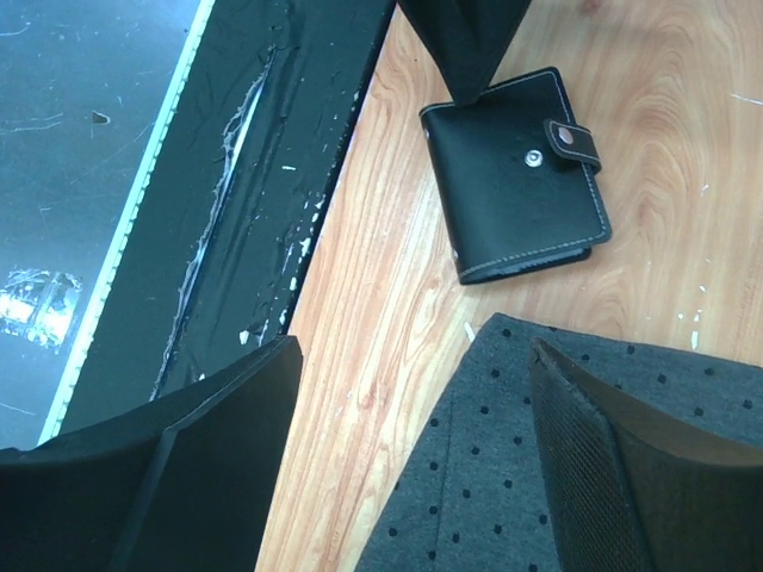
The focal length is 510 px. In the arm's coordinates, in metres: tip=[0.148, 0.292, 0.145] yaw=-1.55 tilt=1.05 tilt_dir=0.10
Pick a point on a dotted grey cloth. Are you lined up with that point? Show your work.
Dotted grey cloth: pixel (463, 523)
Going straight down, the gripper lands at: (451, 362)
Gap right in the picture ≈ 0.007 m
Gap up in the picture ≈ -0.078 m
Picture right, in the arm's axes = (cos(yaw), sin(yaw)) = (cos(-1.55), sin(-1.55)) = (0.021, -1.000)
Picture up, in the arm's axes = (-sin(yaw), cos(yaw)) = (1.000, 0.021)
Move = gap right × picture right + gap up × picture up = 0.007 × (0.021, -1.000) + (-0.078) × (1.000, 0.021) = (-0.078, -0.009) m
New position = tip + move = (0.148, 0.292) + (-0.078, -0.009) = (0.070, 0.283) m
Distance to move = √((-0.078)² + (-0.009)²) = 0.079 m
Lined up (within 0.02 m)? 0.079 ≥ 0.02, so no
